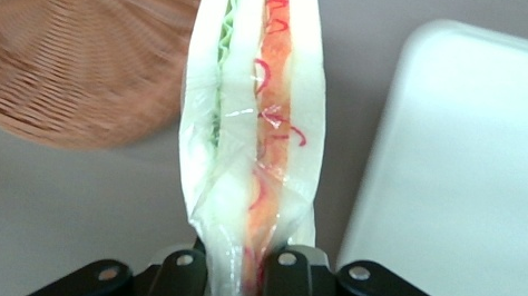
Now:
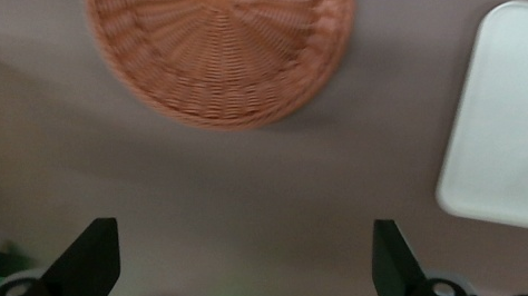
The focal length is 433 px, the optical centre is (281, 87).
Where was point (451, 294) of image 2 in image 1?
on the gripper
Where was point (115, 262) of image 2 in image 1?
on the gripper
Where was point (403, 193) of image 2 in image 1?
hidden
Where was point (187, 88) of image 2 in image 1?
[27, 86]
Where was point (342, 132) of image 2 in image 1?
hidden
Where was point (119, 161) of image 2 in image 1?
out of view
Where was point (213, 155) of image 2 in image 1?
[60, 180]
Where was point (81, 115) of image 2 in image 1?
out of view
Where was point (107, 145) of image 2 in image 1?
out of view
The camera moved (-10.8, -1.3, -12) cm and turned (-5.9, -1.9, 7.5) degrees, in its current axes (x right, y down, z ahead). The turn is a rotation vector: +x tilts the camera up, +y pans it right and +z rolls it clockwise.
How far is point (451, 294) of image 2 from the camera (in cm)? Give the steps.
Same point in image 1: it moves with the camera, so can't triangulate
Depth by eye ≈ 10.1 cm
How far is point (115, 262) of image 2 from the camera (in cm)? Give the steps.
Same point in image 1: it moves with the camera, so can't triangulate
Depth by eye ≈ 14.6 cm
